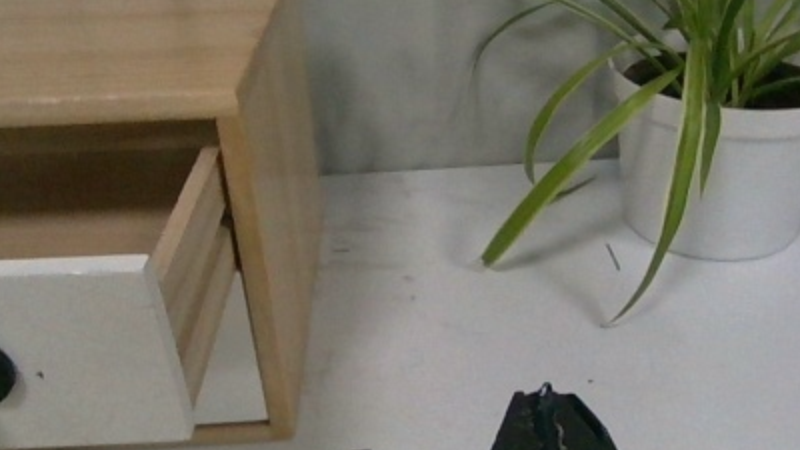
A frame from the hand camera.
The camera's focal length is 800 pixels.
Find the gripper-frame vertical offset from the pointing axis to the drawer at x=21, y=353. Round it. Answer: Move 10 cm down.
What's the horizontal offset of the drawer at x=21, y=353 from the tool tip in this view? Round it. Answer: My estimate is 15 cm to the left.
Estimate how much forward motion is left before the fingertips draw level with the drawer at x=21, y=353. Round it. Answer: 13 cm more.
